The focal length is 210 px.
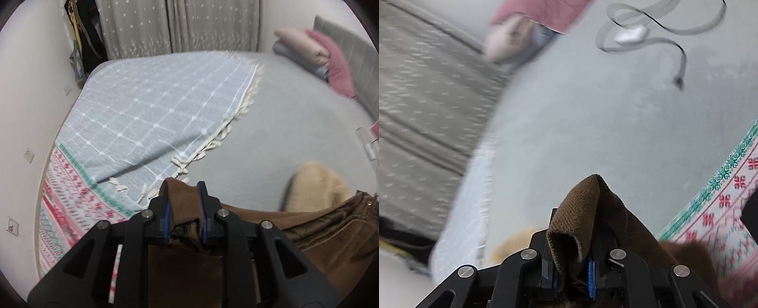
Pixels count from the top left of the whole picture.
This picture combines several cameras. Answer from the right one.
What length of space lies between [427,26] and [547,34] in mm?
1769

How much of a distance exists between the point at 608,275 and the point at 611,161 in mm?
298

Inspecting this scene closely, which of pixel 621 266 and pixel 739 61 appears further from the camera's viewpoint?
pixel 739 61

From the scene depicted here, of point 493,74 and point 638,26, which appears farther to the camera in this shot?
point 493,74

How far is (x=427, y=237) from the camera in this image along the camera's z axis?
166.8cm

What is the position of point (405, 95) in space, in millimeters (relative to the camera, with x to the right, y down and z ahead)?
(-1650, -600, 1550)

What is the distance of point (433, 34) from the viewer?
164.9 cm

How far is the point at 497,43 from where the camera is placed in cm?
104.9

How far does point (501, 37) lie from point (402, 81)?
141.9 cm

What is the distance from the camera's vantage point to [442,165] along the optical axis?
1.827 meters

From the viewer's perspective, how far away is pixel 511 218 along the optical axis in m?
0.533

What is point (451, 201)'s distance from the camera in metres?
1.868

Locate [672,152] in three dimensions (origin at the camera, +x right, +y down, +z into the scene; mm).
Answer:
(150, -4, 274)

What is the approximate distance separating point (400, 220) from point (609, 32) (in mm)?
2309

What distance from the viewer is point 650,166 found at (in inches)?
11.59

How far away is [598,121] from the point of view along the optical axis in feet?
1.431

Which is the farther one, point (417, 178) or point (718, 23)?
point (417, 178)

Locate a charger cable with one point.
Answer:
(657, 22)
